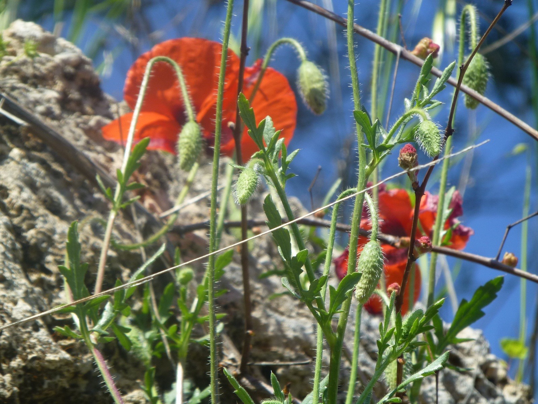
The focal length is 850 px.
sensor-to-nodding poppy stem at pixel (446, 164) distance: 27.7 cm
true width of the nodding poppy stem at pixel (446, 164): 0.2 cm
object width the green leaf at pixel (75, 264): 0.8 cm
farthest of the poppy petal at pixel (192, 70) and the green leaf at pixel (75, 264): the poppy petal
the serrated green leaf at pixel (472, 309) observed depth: 26.7 cm
